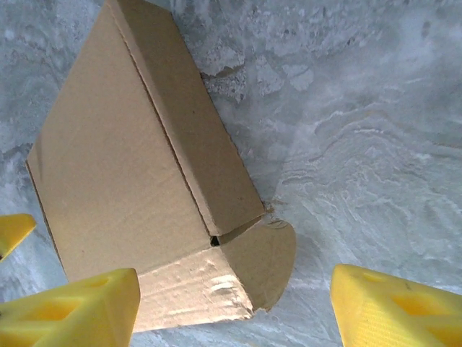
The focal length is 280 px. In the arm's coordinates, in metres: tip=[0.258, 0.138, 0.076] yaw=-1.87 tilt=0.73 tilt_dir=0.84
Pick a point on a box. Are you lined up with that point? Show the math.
Box: at (122, 167)
Spot straight below the gripper: (314, 227)
Offset right in the picture ≈ -0.098 m
Offset up in the picture ≈ 0.029 m
Picture right, in the arm's axes = (cos(yaw), sin(yaw)) = (cos(-1.87), sin(-1.87)) = (-0.295, -0.956)
Picture up, in the arm's axes = (-sin(yaw), cos(yaw)) = (0.956, -0.295)
Move = offset right × picture right + offset up × picture up = -0.098 × (-0.295, -0.956) + 0.029 × (0.956, -0.295) = (0.057, 0.085) m
New position = tip + move = (0.258, 0.138) + (0.057, 0.085) = (0.315, 0.223) m
Distance to move = √(0.057² + 0.085²) = 0.102 m
Lined up (within 0.02 m)? 0.102 ≥ 0.02, so no
